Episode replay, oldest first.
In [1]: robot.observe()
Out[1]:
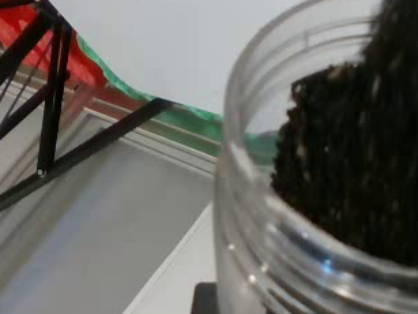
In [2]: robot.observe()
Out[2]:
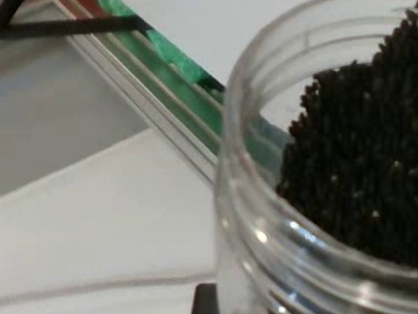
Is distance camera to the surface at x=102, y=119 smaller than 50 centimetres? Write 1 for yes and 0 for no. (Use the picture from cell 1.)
0
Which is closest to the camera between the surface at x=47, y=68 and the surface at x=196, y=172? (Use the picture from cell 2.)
surface at x=196, y=172
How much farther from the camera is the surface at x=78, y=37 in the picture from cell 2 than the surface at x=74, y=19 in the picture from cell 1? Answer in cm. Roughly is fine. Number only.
29
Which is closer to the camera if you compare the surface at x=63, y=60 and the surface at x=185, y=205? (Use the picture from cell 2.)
surface at x=185, y=205
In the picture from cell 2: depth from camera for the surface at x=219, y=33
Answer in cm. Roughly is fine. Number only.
64
